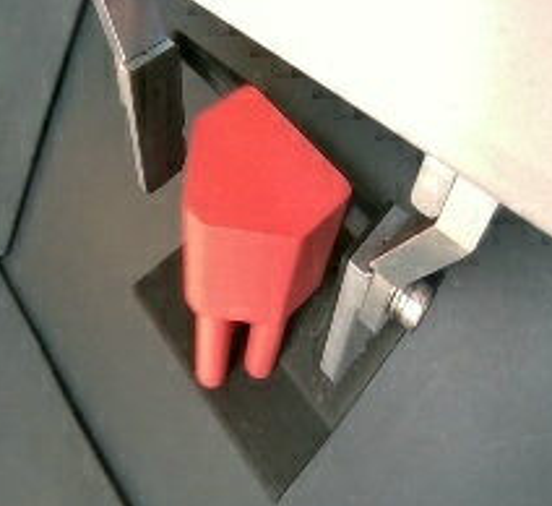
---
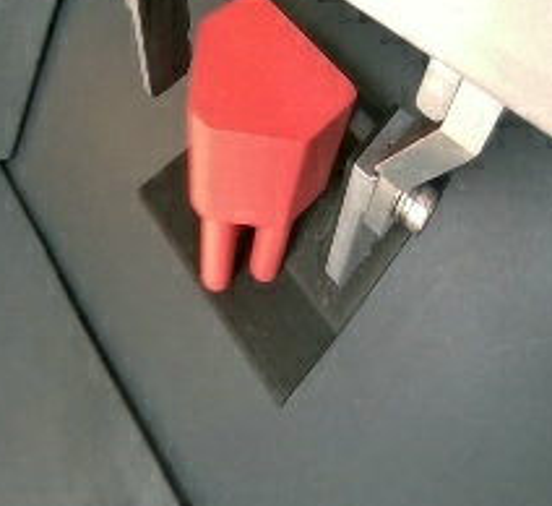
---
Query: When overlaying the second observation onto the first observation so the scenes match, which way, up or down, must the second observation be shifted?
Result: down
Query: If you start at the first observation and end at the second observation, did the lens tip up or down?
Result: down
